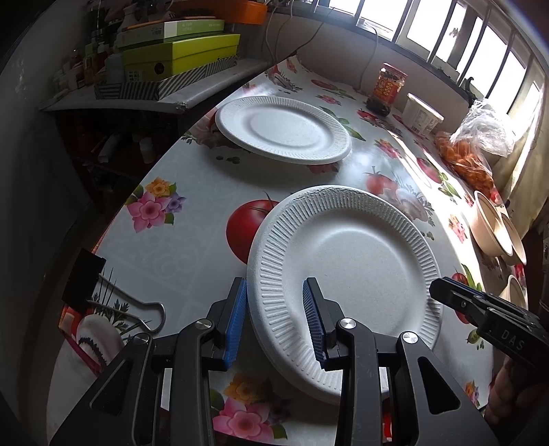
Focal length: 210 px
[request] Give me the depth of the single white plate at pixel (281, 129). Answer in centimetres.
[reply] It's about 24.8 cm away.
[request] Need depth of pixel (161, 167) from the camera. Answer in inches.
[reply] I'd say 7.1 in.
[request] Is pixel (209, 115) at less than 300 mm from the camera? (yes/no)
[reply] Yes.
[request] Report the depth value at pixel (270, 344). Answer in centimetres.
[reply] Estimated at 10.3 cm.
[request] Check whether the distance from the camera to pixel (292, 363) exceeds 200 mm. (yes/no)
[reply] No.
